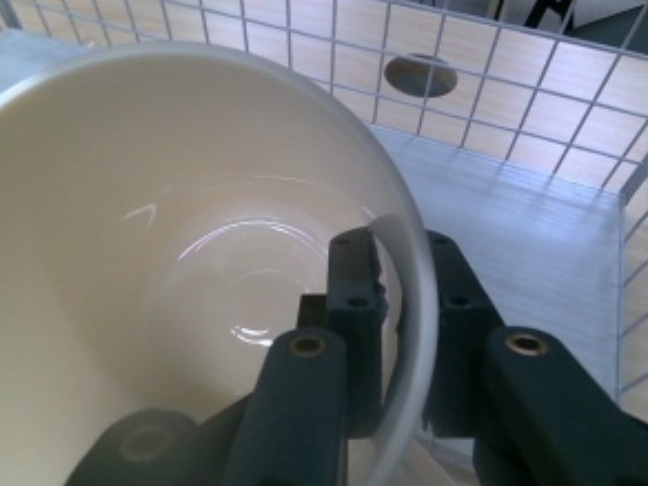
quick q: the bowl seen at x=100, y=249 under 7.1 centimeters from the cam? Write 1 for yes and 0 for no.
0
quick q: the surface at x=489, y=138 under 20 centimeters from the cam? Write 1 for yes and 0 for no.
0
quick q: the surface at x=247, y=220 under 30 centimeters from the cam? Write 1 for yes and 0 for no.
1
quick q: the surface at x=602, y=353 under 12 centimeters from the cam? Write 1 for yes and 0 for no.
0
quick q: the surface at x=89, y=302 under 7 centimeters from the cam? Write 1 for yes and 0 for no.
0
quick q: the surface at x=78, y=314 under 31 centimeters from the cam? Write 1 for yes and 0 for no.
1
